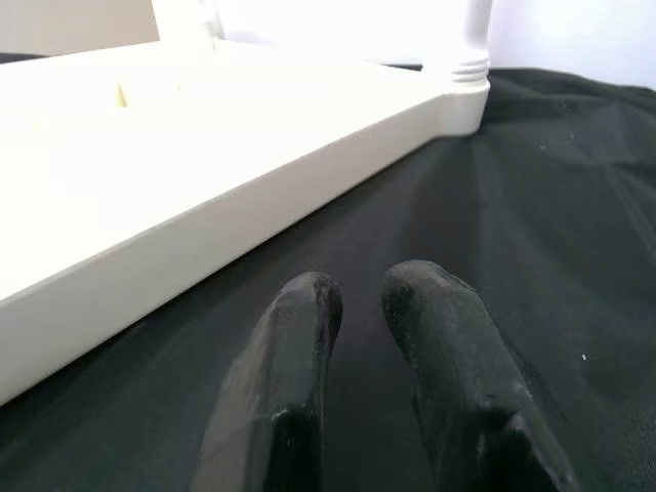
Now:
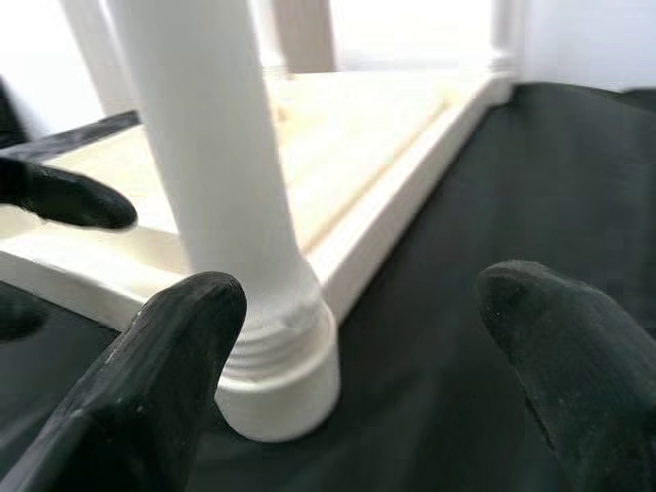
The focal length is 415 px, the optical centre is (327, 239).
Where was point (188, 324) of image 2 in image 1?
on the gripper
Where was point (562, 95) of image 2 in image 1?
hidden
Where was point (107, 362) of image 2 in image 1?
on the gripper
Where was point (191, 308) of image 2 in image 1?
on the gripper
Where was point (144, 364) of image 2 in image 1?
on the gripper
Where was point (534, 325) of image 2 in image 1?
on the gripper
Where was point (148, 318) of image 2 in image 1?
on the gripper
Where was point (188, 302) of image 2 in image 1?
on the gripper
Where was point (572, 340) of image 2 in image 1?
on the gripper
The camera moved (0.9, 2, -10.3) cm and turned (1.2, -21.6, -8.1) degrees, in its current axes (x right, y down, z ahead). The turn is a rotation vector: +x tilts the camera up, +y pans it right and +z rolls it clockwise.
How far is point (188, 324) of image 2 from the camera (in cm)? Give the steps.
Same point in image 1: it moves with the camera, so can't triangulate
Estimated depth ≈ 7.1 cm
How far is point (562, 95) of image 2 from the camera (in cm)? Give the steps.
Same point in image 1: hidden, so can't triangulate
Estimated depth ≈ 42.0 cm
